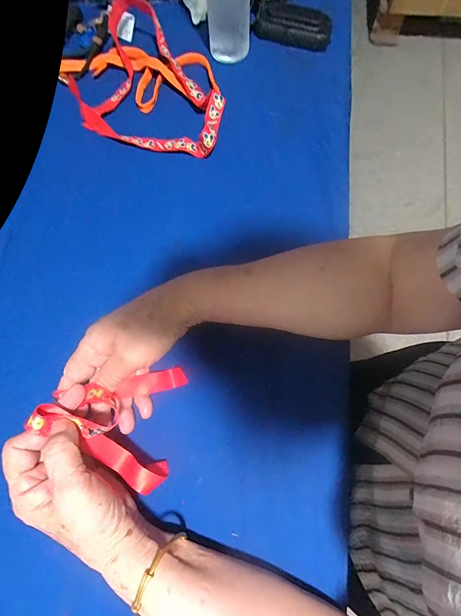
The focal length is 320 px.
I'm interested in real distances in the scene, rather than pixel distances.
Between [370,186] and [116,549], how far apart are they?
150.0cm

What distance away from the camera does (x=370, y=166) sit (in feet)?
4.620

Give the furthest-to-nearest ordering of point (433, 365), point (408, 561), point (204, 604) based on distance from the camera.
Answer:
1. point (433, 365)
2. point (408, 561)
3. point (204, 604)

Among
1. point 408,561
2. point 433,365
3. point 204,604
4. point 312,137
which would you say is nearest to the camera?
point 204,604

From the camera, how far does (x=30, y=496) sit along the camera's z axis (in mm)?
229

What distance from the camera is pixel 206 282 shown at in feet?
0.957

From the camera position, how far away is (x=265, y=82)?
1.599ft

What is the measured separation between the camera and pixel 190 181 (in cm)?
46.3

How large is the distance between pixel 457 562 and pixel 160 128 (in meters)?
0.544

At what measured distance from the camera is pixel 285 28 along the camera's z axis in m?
0.524

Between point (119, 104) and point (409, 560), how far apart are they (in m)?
0.644

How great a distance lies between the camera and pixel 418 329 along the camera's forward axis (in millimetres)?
322

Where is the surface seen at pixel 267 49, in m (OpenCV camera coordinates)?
(0.055, -0.376, 0.529)

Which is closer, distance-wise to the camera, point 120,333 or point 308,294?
point 120,333

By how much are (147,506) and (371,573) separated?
254mm

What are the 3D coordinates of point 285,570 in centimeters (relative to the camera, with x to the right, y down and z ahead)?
(5.1, 24.4, 26.8)

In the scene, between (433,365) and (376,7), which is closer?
(433,365)

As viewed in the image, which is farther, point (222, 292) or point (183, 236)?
point (183, 236)

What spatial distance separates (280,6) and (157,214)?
357mm

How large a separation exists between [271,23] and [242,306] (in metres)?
0.467

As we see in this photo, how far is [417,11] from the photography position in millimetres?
1801

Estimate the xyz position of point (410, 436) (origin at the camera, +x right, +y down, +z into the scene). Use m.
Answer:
(0.189, 0.136, 0.319)

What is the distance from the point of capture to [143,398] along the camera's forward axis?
0.319 metres
